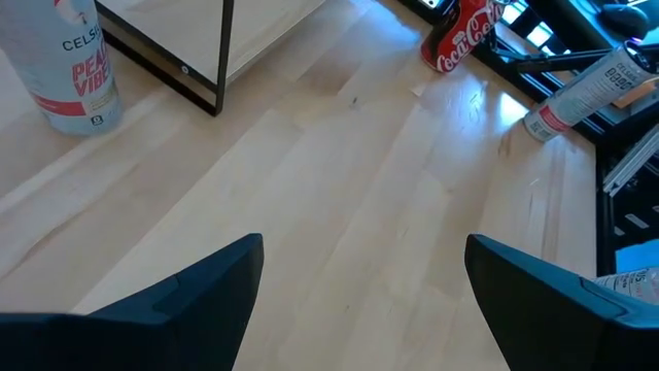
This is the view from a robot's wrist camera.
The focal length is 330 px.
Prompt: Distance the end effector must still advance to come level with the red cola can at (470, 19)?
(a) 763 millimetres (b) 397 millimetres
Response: (b) 397 millimetres

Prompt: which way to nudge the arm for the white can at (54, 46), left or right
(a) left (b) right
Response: (a) left

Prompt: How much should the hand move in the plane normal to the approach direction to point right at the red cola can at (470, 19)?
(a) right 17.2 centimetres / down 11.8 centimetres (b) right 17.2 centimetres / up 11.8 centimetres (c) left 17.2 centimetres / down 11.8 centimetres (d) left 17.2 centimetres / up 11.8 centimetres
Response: (b) right 17.2 centimetres / up 11.8 centimetres

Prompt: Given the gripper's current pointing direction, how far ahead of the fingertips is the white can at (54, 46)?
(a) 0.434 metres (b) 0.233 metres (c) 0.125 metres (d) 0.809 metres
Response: (c) 0.125 metres

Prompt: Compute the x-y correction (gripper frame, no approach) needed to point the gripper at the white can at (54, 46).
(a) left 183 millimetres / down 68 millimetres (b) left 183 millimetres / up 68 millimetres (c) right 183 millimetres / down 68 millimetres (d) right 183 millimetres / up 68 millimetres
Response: (b) left 183 millimetres / up 68 millimetres

